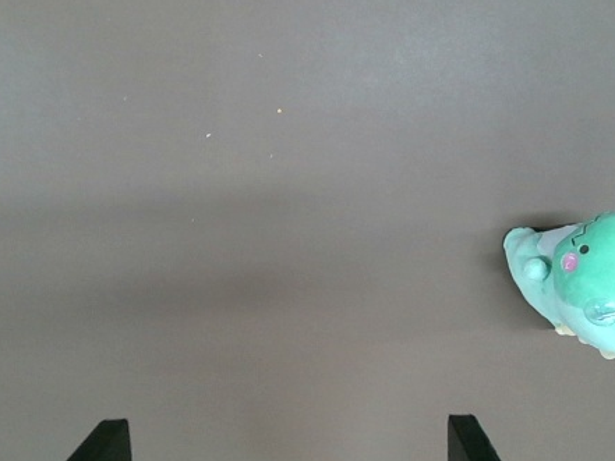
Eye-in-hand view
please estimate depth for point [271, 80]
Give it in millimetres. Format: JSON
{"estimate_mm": 580}

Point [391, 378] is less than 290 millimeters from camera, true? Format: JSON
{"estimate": false}

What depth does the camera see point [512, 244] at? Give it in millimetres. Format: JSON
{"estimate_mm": 575}

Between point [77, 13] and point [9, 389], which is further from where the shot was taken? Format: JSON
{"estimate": "point [9, 389]"}

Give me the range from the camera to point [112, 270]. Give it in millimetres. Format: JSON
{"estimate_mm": 634}

